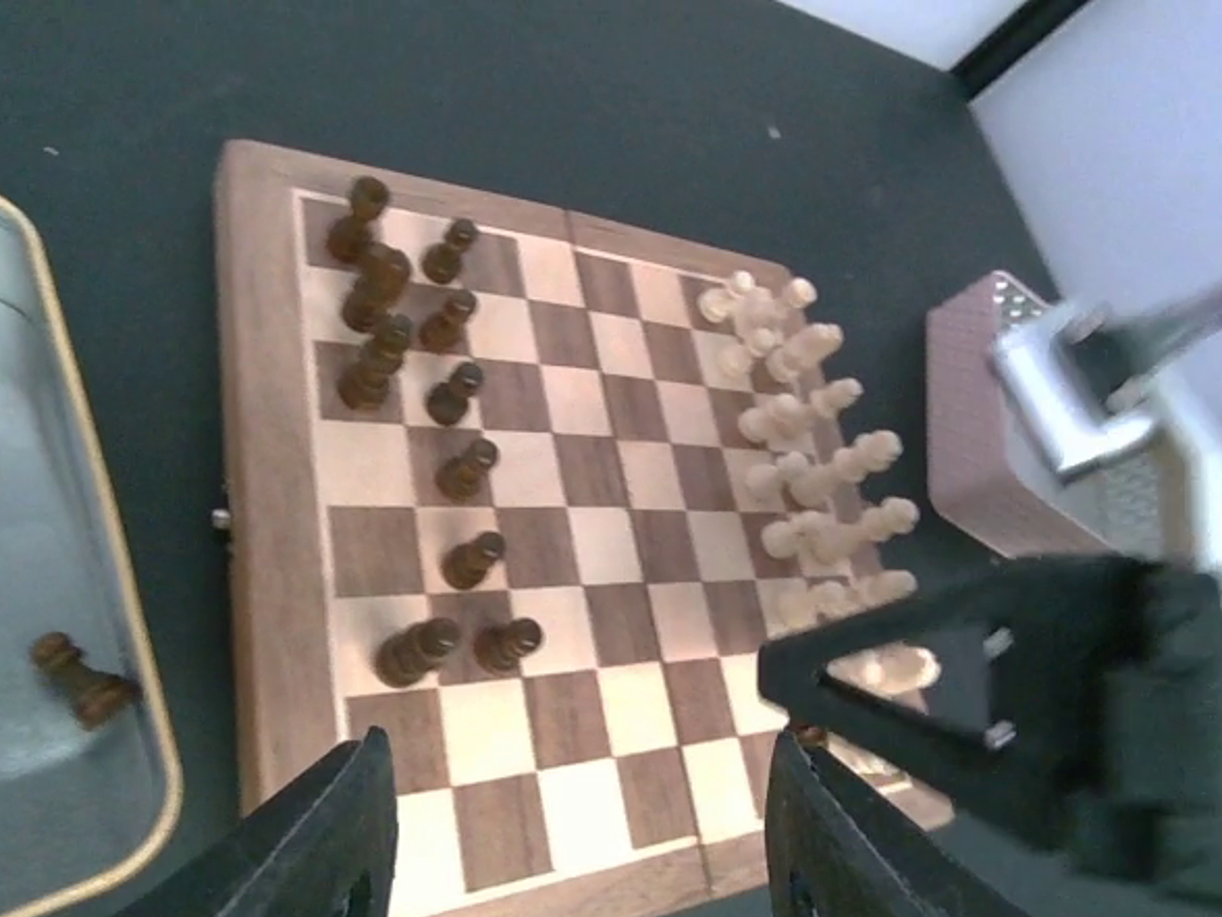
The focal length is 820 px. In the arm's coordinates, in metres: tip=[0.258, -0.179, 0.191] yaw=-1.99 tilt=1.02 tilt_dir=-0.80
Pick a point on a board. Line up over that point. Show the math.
Board: at (582, 795)
Spot straight below the gripper: (270, 858)
Gap right in the image ≈ 0.091 m
Gap up in the image ≈ 0.022 m
Image right, in the arm's axes = (cos(yaw), sin(yaw)) = (cos(-1.99), sin(-1.99)) = (-0.407, -0.913)
Image up, in the arm's axes = (-sin(yaw), cos(yaw)) = (0.913, -0.407)
Move = gap right × image right + gap up × image up = 0.091 × (-0.407, -0.913) + 0.022 × (0.913, -0.407) = (-0.017, -0.092) m
New position = tip + move = (0.258, -0.179) + (-0.017, -0.092) = (0.241, -0.271) m
Length of the move = √((-0.017)² + (-0.092)²) = 0.094 m
Lined up before the move (within 0.02 m)? 0.094 ≥ 0.02, so no
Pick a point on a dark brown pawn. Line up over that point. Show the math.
Dark brown pawn: at (443, 258)
Spot straight below the gripper: (270, 858)
Gap right in the image ≈ 0.020 m
Gap up in the image ≈ 0.207 m
Image right, in the arm's axes = (cos(yaw), sin(yaw)) = (cos(-1.99), sin(-1.99)) = (-0.407, -0.913)
Image up, in the arm's axes = (-sin(yaw), cos(yaw)) = (0.913, -0.407)
Move = gap right × image right + gap up × image up = 0.020 × (-0.407, -0.913) + 0.207 × (0.913, -0.407) = (0.181, -0.103) m
New position = tip + move = (0.258, -0.179) + (0.181, -0.103) = (0.439, -0.282) m
Length of the move = √(0.181² + (-0.103)²) = 0.208 m
Lined up before the move (within 0.02 m)? 0.208 ≥ 0.02, so no
